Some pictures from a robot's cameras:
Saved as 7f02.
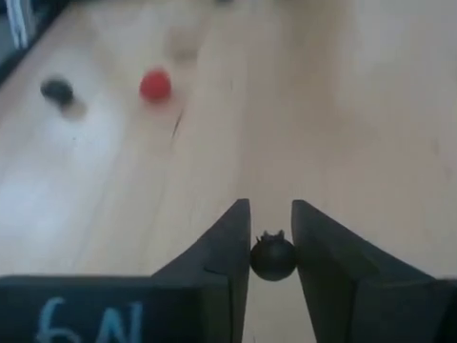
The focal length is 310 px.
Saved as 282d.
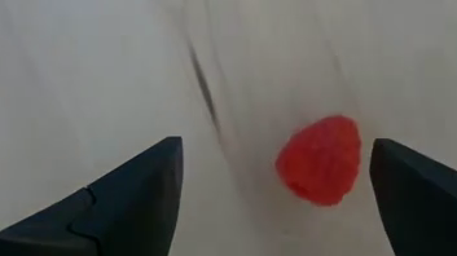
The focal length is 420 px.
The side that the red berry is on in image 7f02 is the left.
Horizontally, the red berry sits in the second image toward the right.
